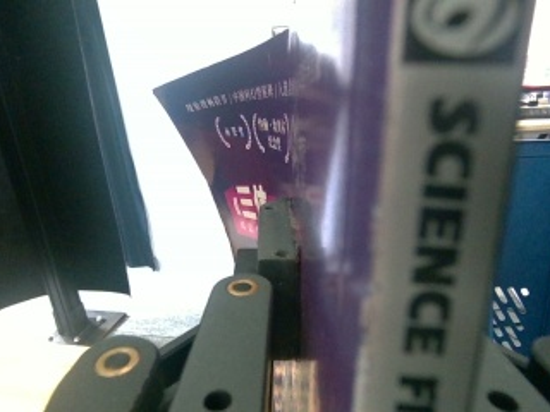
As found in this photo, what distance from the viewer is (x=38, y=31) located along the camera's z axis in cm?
125.4

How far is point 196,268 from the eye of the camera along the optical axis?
6.752 feet

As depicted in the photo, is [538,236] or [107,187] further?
[107,187]

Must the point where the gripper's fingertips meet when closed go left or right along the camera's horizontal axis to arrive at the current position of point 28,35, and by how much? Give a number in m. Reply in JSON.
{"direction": "left", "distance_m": 0.847}

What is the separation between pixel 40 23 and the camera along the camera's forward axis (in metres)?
1.25

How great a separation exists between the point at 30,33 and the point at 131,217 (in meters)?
0.92

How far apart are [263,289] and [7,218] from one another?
167.2cm

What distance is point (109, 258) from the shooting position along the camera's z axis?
1.52 metres

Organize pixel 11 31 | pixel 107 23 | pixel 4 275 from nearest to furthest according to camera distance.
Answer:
pixel 11 31, pixel 4 275, pixel 107 23

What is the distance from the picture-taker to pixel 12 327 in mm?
1598

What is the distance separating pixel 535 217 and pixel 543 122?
1287 mm

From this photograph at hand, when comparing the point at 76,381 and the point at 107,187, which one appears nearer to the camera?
the point at 76,381

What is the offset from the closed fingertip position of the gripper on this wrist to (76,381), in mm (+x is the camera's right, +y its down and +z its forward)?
(-37, 18, -60)

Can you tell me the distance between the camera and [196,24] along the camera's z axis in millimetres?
1643

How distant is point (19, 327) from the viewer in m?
1.60

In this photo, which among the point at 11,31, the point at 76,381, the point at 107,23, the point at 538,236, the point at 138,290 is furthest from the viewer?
the point at 138,290

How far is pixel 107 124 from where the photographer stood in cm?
170.3

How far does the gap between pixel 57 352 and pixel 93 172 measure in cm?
100.9

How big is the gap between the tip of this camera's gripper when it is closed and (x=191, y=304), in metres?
1.74

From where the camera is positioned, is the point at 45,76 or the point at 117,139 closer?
the point at 45,76

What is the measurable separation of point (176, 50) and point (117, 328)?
1263 millimetres

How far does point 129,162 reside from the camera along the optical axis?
6.112 ft

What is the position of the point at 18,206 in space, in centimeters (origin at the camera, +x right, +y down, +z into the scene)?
(-98.3, 0.3, 141.8)

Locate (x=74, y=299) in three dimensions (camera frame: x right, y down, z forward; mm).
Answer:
(-847, 397, 1571)

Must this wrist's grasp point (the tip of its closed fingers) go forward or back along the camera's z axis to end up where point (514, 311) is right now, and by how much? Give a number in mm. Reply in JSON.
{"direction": "forward", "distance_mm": 233}

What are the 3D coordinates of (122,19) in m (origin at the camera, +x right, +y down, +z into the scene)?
(-0.682, -0.836, 1.662)

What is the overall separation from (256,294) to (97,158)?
1485mm
